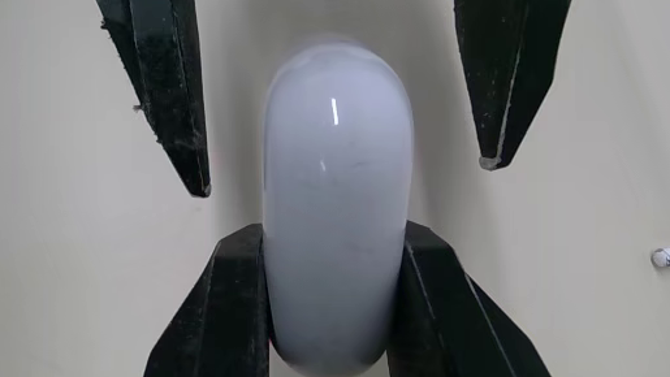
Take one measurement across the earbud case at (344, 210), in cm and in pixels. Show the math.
Physical span ≈ 2.1 cm
Edge pixels: (263, 208), (407, 212)
Span in pixels = sqrt((407 - 263)^2 + (212 - 208)^2) = 144 px
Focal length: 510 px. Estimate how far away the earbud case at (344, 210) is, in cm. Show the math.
Depth = focal length * physical span / span in pixels = 510 * 2.1 / 144 = 7.4 cm
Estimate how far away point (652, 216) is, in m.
0.172
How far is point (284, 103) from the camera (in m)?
0.072
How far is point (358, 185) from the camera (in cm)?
6.8
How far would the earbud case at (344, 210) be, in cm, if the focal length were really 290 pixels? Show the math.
Depth = focal length * physical span / span in pixels = 290 * 2.1 / 144 = 4.2 cm
